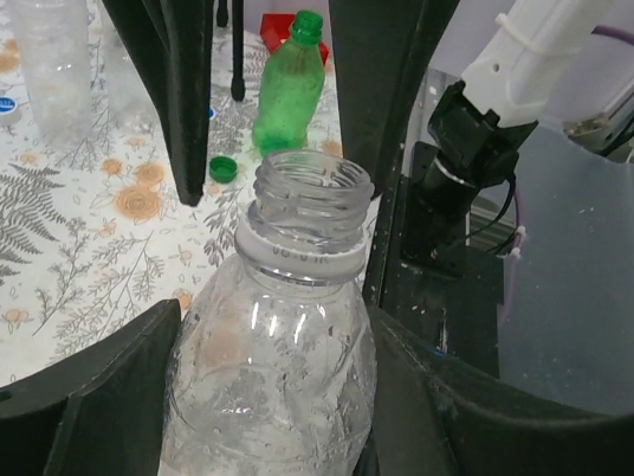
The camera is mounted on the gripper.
Which is safer from a crop that removes the bottom part of the photo, the small green cap near (309, 23) or the bottle near (272, 366)?
Answer: the small green cap
If this photo were flipped upside down, would the bottle near (272, 366) appear above the small green cap near (309, 23)?
Answer: yes
